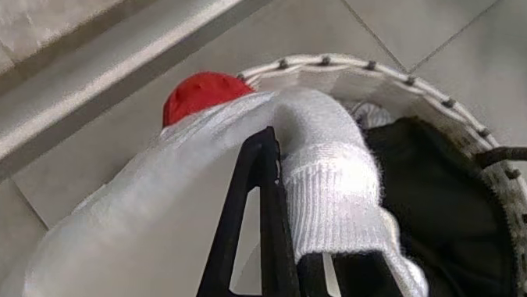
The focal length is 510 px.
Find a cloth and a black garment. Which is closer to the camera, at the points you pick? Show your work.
Cloth: pixel (210, 87), depth ≈ 38.2 cm
Black garment: pixel (439, 199), depth ≈ 43.0 cm
Compare the depths: 38.2 < 43.0
Closer to the camera: cloth
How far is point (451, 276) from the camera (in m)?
0.435
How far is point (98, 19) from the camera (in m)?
0.499
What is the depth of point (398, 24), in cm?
87.2
